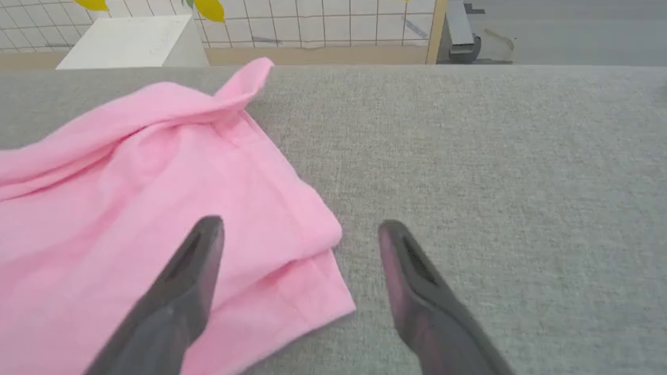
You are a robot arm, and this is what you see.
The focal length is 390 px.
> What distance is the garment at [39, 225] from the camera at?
It's roughly 17cm from the lens.
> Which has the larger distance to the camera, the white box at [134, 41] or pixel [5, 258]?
The white box at [134, 41], it's more distant.
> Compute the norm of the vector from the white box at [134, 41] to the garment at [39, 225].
I get 67cm.
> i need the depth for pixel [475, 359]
7cm.
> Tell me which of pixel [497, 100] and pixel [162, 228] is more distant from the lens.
pixel [497, 100]
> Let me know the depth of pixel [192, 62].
Depth: 77cm.
